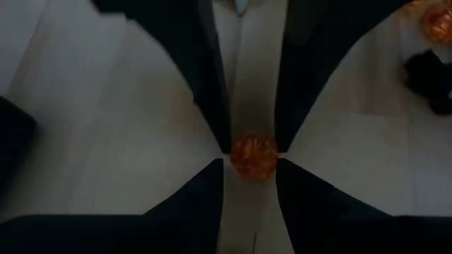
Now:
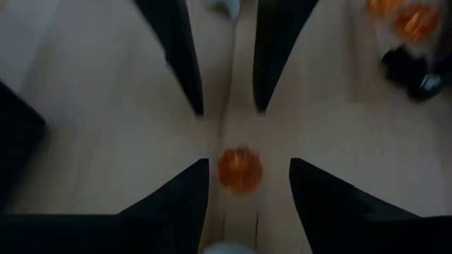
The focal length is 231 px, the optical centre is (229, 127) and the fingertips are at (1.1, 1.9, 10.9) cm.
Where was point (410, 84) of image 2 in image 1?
[434, 94]
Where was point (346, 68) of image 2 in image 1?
[363, 72]
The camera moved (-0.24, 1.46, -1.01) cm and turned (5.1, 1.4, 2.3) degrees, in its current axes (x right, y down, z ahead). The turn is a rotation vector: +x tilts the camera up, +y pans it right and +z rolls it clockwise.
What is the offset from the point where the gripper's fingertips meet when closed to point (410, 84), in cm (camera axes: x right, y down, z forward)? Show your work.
In image 1: (434, 94)
Lens distortion: small
With the camera's turn undone = (434, 94) rotated by (-5.1, -1.4, -2.3) degrees = (421, 107)
Parallax in y = 107 - 84 = 23 px
Pixels from centre = 107 - 127 = -20 px
Depth = (focal length · move down - pixels from centre · move ahead) / parallax = (231 · 1.46 - (-20) · (-1.01)) / 23 = (337.26 - 20.2) / 23 = 317.06 / 23 = 13.8 cm
Right of the camera ≈ 11.0 cm
Down from the camera ≈ -2.6 cm
From the fingertips = (right, down, depth) - fingertips = (11.0, -2.6, 13.8) - (1.1, 1.9, 10.9) = (9.9, -4.5, 2.9) cm
If I closed now, would that point be between the fingertips? no
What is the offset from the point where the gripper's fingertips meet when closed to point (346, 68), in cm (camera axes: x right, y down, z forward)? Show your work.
In image 1: (363, 72)
Lens distortion: small
With the camera's turn undone = (363, 72) rotated by (-5.1, -1.4, -2.3) degrees = (351, 89)
Parallax in y = 89 - 68 = 21 px
Pixels from centre = 89 - 127 = -38 px
Depth = (focal length · move down - pixels from centre · move ahead) / parallax = (231 · 1.46 - (-38) · (-1.01)) / 21 = (337.26 - 38.38) / 21 = 298.88 / 21 = 14.2 cm
Right of the camera = (x - centre x) · depth / focal length = (346 - 229) · 14.2 / 231 = 7.2 cm
Down from the camera = (y - centre y) · depth / focal length = (68 - 127) · 14.2 / 231 = -3.6 cm
From the fingertips = (right, down, depth) - fingertips = (7.2, -3.6, 14.2) - (1.1, 1.9, 10.9) = (6.1, -5.5, 3.3) cm
If I closed now, would that point be between the fingertips? no
